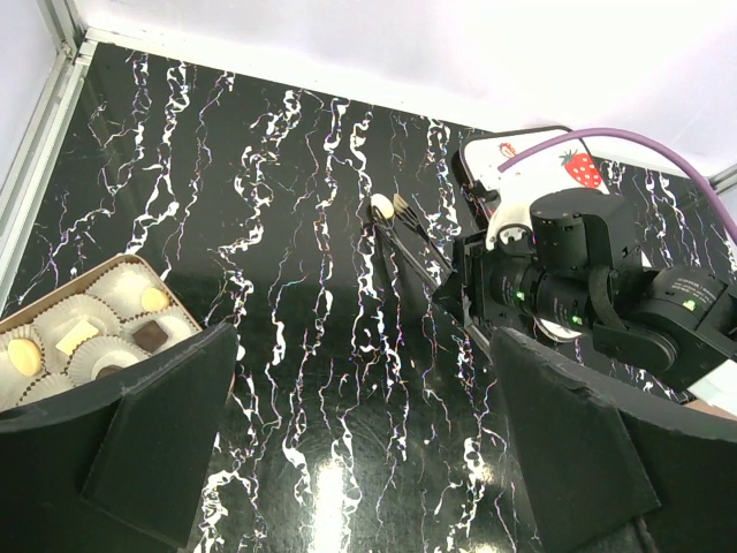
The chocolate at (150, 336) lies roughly 402 millimeters from the fingertips.
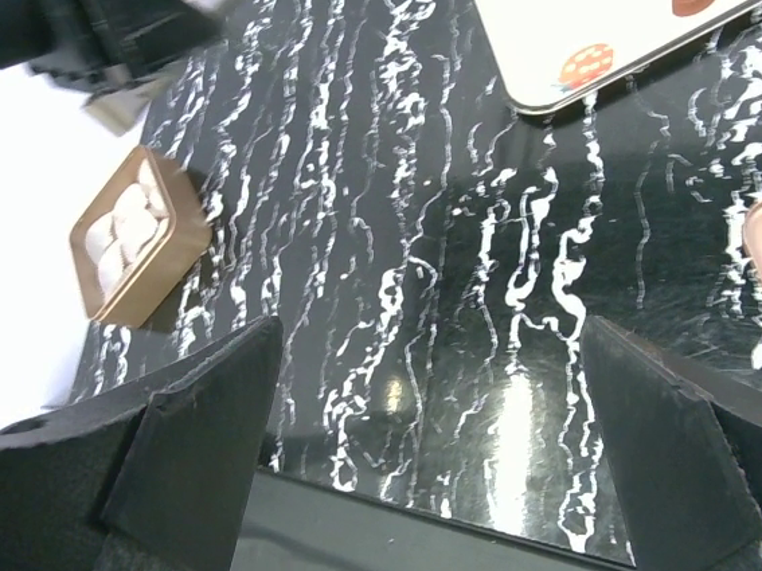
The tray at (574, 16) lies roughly 420 millimeters from the fingertips.
